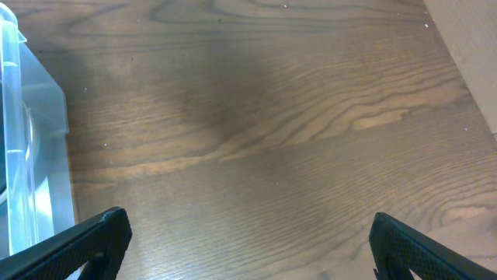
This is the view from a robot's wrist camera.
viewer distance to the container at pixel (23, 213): 19.1 cm.
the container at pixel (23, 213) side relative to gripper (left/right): Left.
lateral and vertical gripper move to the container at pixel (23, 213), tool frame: 17.1 cm to the left / 6.0 cm down.
